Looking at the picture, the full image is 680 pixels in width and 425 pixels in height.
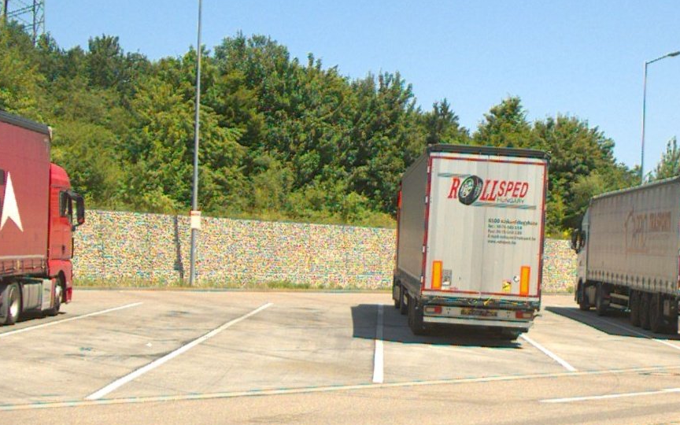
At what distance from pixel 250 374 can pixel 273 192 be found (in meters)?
36.2

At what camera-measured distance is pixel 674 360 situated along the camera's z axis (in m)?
25.0

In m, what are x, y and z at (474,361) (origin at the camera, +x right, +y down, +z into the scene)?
(2.47, 2.58, 22.98)

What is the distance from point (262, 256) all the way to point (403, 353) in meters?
28.0

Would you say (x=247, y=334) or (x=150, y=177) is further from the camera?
(x=150, y=177)

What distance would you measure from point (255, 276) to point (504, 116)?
24.2m

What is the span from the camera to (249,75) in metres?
57.9

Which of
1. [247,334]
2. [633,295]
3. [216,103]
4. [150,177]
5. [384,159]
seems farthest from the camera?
[384,159]

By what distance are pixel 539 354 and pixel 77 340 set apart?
890cm

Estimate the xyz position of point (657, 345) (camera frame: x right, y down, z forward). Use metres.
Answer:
(7.41, 2.93, 29.20)

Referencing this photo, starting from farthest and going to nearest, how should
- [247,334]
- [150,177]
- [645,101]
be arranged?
[645,101]
[150,177]
[247,334]

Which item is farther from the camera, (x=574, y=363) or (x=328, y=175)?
(x=328, y=175)

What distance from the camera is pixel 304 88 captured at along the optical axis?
5832 cm

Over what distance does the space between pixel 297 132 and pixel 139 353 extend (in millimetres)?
36395

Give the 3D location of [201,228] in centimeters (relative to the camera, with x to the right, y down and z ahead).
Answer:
(-531, 60, 4946)

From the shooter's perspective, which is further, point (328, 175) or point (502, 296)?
point (328, 175)

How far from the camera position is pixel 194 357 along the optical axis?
21.4m

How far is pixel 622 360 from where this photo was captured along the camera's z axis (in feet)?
81.1

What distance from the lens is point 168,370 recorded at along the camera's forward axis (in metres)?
19.2

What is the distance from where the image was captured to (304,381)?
18.5 meters

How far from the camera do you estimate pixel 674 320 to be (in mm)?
33491

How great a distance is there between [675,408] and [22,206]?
15.7 m

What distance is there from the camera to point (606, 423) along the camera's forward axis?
13.2 meters
